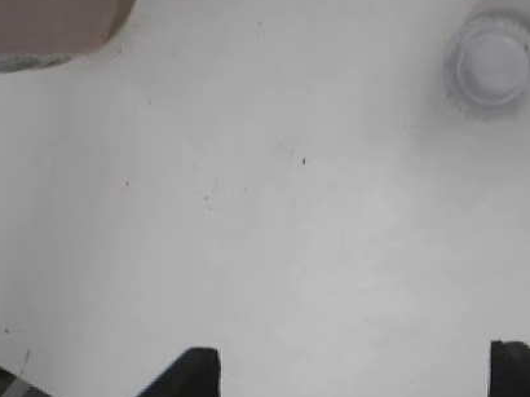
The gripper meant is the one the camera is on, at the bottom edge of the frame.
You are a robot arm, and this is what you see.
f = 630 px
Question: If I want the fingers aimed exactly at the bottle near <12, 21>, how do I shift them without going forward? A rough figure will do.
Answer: The offset is 93mm left and 59mm up.

